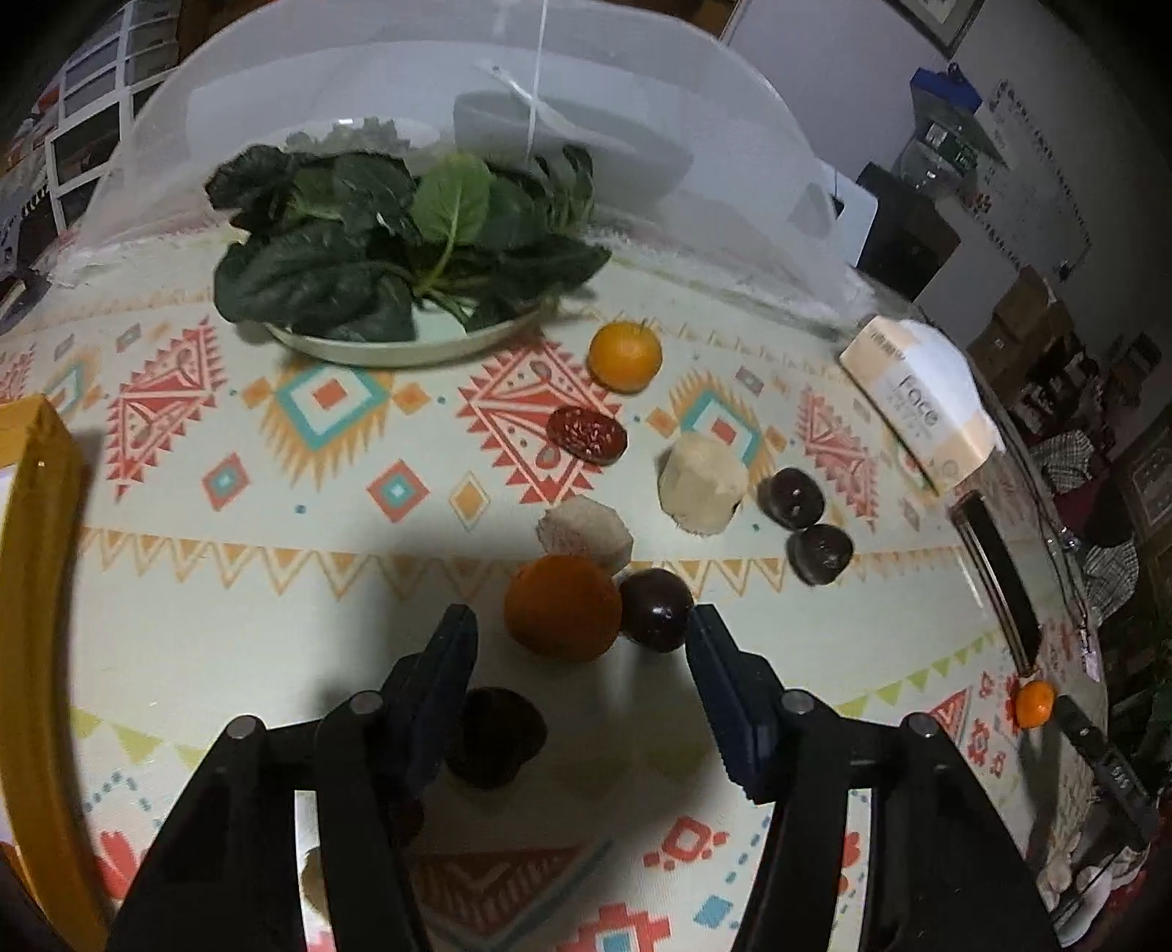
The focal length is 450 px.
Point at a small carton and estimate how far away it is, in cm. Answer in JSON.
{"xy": [905, 365], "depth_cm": 25.8}
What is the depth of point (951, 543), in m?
0.246
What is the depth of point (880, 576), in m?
0.203
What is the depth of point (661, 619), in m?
0.133
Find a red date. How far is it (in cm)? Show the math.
Position in the image: (587, 434)
Opposite edges: (548, 418), (624, 450)
Size in the image = √((624 - 548)² + (450 - 418)²) = 82 px
Physical size ≈ 3.2 cm
Distance = focal length · physical size / size in the image = 450 · 3.2 / 82 = 17.6 cm
